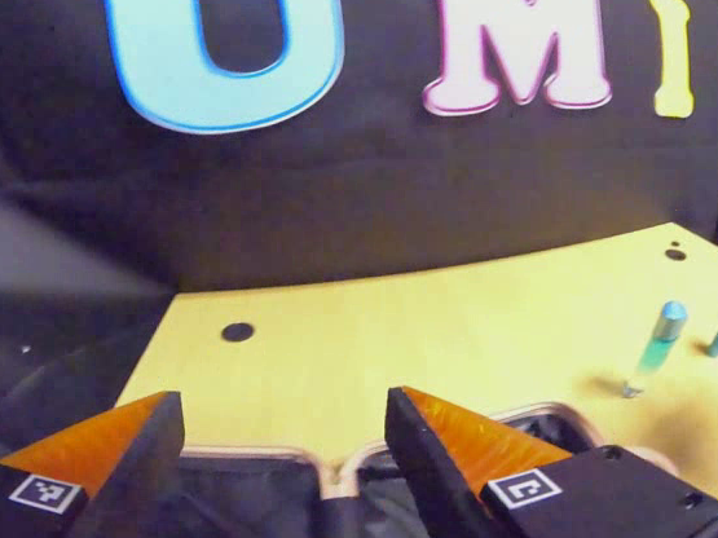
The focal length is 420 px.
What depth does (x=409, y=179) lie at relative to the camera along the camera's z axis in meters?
0.589

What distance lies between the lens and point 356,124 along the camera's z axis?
0.524 meters

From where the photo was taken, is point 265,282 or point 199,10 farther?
point 265,282

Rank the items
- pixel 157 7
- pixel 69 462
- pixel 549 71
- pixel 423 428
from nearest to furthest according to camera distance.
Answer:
pixel 69 462 < pixel 423 428 < pixel 157 7 < pixel 549 71

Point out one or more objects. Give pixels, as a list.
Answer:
- blue-green bottle [655,347]
- suitcase [256,524]

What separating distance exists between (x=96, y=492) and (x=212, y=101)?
19.43 inches

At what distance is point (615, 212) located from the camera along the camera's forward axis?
2.271 ft

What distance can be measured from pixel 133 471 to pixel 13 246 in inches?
23.34

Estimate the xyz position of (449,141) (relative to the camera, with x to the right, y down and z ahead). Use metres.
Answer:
(0.134, -0.200, 0.565)

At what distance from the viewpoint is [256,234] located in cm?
59.4

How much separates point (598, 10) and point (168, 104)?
0.689 meters

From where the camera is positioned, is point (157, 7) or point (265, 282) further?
point (265, 282)

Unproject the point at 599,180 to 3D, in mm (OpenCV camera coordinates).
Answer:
(436, -155, 642)

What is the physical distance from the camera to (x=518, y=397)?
42.4cm

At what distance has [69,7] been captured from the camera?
31.8 centimetres

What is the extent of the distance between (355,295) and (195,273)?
248mm

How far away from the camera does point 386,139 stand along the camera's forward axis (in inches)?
21.46

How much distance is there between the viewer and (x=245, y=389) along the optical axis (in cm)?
44.8
